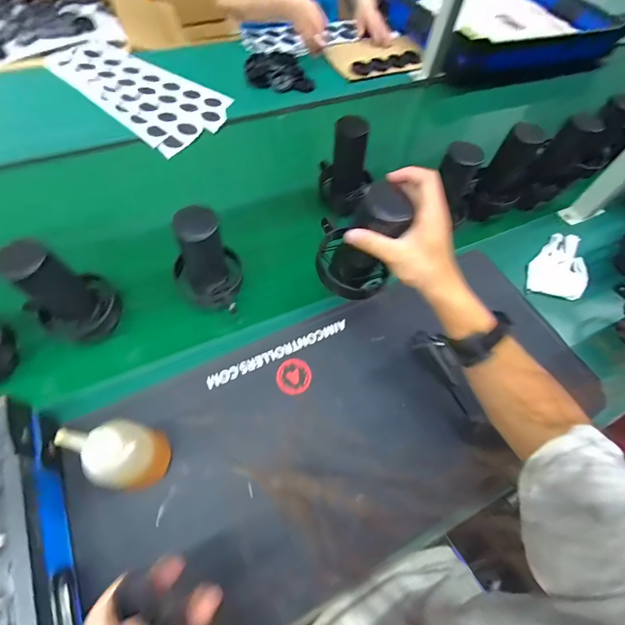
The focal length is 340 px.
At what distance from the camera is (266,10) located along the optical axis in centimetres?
89.1

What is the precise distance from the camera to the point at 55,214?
2.274 ft

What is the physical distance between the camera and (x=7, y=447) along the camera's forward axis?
32.6 centimetres

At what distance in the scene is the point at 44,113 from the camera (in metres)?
0.762

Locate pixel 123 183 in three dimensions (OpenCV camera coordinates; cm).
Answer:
(-40.0, -27.2, 71.3)

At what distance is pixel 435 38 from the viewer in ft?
2.798

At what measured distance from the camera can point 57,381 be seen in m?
0.541

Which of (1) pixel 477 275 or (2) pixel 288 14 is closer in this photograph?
(1) pixel 477 275

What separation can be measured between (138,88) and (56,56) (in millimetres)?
246

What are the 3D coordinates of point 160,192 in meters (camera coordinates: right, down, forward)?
(-0.330, -0.262, 0.733)

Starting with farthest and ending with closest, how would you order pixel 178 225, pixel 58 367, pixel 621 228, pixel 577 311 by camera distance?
pixel 621 228, pixel 577 311, pixel 58 367, pixel 178 225

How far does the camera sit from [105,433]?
317 millimetres

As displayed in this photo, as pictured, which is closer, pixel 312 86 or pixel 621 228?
pixel 621 228

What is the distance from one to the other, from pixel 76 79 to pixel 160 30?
0.558 metres

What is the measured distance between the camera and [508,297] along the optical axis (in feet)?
1.883

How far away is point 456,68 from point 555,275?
884 millimetres

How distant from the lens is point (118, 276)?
30.06 inches

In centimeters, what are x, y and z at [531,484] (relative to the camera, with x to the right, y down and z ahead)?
(21.9, 17.2, 33.8)

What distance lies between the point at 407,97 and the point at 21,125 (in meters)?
0.955

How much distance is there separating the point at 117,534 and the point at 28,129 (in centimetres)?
87.6

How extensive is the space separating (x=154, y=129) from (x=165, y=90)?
6.02 inches

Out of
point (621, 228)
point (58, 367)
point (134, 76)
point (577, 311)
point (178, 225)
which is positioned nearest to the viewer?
point (178, 225)

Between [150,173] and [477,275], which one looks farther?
[150,173]
